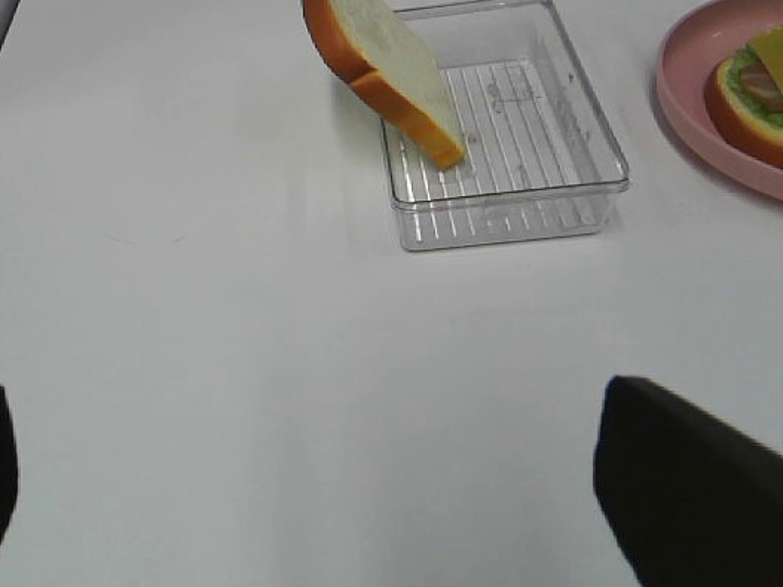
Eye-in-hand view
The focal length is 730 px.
Is the crust seen at column 739, row 127 positioned to the left or right of the gripper in this frame?
Answer:
Right
Is the bread slice seen at column 364, row 42 positioned to the left or right of the gripper in this frame?
Answer:
Right
What is the forward (approach-axis) distance from the jaw tips to the bread slice seen at column 364, row 42?
Answer:
344 mm
